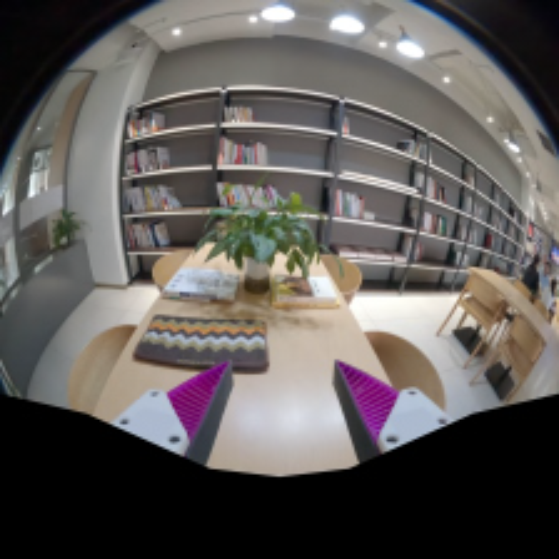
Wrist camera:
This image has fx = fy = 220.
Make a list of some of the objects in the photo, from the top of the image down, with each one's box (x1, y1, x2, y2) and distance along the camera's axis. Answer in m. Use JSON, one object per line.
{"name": "potted green plant", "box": [195, 175, 329, 294], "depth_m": 0.561}
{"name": "wooden chair", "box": [152, 250, 192, 289], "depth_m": 1.072}
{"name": "wooden chair", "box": [322, 255, 362, 304], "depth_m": 1.066}
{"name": "book", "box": [162, 267, 240, 302], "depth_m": 0.733}
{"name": "book", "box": [272, 275, 339, 307], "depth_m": 0.739}
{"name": "wooden table", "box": [95, 284, 389, 474], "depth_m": 0.365}
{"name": "zigzag patterned mat", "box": [135, 314, 270, 372], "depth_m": 0.501}
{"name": "wooden chair", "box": [364, 332, 447, 409], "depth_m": 0.587}

